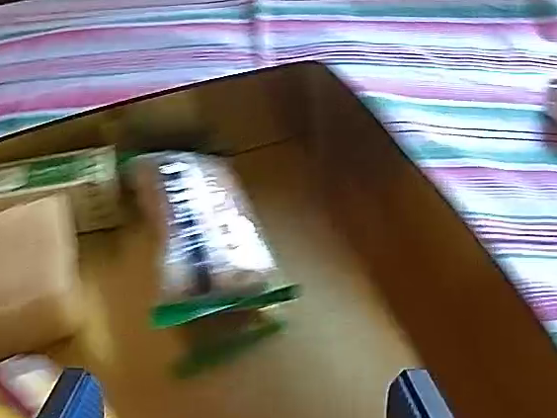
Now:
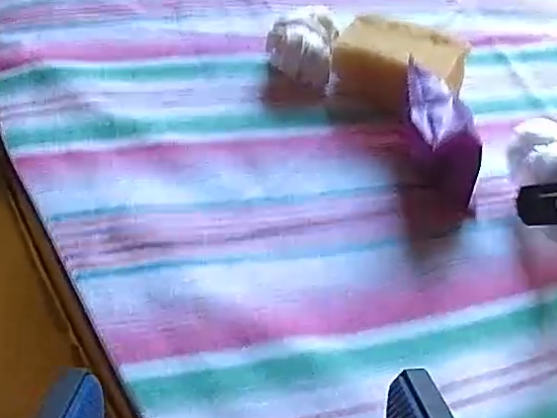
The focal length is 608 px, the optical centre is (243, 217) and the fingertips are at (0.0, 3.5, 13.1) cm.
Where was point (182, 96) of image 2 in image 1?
[482, 131]
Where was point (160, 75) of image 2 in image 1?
[463, 113]
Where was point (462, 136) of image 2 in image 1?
out of view
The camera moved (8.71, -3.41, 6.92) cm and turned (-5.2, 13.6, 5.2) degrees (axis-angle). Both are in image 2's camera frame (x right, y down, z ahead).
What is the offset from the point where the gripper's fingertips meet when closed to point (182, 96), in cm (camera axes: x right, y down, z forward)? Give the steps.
Match in image 1: (482, 131)
Lens distortion: too large to triangulate
Depth by eye ≈ 30.6 cm
Right of the camera ≈ -3.2 cm
Down from the camera ≈ -6.2 cm
Offset = (right, down, depth) - fingertips = (-3.2, -6.2, 30.6) - (0.0, 3.5, 13.1) = (-3.2, -9.7, 17.5) cm
Would closing now pinch that exact spot? no
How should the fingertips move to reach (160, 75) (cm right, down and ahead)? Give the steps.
Match in image 1: (463, 113)
Lens distortion: too large to triangulate
Depth by eye ≈ 31.6 cm
Right of the camera ≈ -4.4 cm
Down from the camera ≈ -7.6 cm
Offset = (right, down, depth) - fingertips = (-4.4, -7.6, 31.6) - (0.0, 3.5, 13.1) = (-4.4, -11.1, 18.5) cm
Would closing now pinch that exact spot? no
